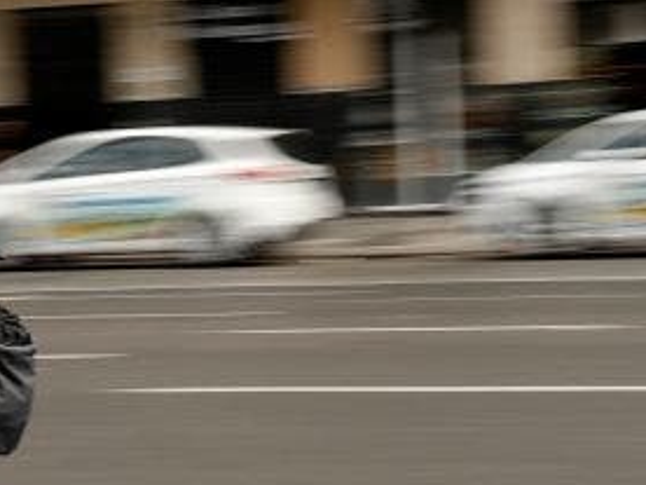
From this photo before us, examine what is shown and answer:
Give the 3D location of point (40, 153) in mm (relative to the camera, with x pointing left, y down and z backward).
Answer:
(2793, -883, -21592)

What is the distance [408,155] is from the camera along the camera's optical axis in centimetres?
2594

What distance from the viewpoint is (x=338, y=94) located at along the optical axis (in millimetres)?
27091

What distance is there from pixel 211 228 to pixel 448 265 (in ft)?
7.46

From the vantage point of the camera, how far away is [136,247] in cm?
2087

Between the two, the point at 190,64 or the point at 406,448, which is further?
the point at 190,64

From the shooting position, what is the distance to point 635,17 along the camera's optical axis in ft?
90.3

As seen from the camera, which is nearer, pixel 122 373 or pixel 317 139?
pixel 122 373

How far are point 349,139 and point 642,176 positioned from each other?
7.18 meters

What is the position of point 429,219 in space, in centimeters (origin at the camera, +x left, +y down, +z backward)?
(-120, -26, -2484)

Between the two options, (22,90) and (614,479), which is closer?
(614,479)

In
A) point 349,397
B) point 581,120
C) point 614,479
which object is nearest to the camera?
point 614,479

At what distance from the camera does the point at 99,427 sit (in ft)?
32.1

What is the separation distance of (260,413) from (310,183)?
36.6 ft

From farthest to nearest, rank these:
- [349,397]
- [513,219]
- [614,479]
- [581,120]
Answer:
[581,120]
[513,219]
[349,397]
[614,479]

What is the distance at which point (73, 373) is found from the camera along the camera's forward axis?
1179cm

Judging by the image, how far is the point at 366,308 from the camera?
1553 centimetres

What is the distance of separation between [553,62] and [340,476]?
19730 millimetres

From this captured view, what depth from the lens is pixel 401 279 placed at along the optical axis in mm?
18437

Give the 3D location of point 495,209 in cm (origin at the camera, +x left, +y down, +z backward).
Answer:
(-161, -30, -2057)

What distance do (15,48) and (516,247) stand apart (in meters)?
11.5

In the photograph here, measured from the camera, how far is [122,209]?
2082cm

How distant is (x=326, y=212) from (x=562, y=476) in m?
13.2
